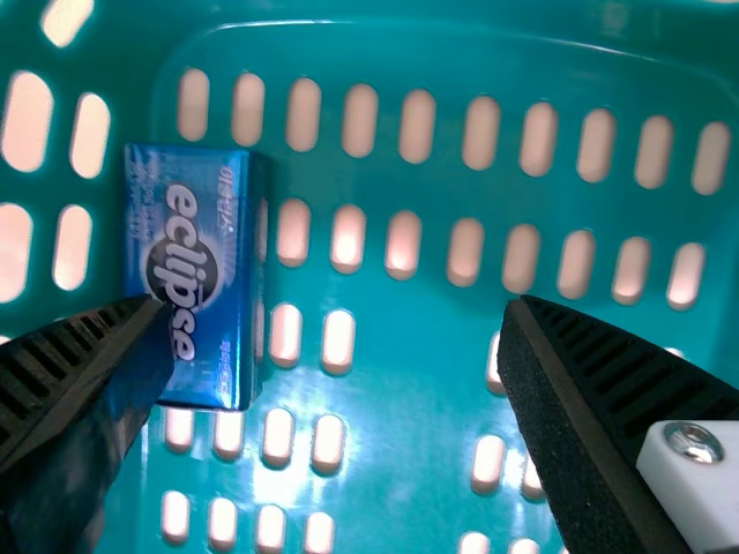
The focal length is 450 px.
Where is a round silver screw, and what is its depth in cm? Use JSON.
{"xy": [688, 439], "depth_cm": 6.2}
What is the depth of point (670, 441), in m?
0.062
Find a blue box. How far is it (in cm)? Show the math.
Location: (196, 201)
Edges: (190, 405), (196, 148)
Span in pixels = √((196 - 190)² + (405 - 148)²) = 257 px
Actual span ≈ 7.2 cm
Depth = focal length · actual span / span in pixels = 450 · 7.2 / 257 = 12.6 cm
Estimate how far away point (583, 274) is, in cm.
13.7
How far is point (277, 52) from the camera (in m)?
0.128
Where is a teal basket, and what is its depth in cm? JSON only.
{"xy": [476, 152], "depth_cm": 13.2}
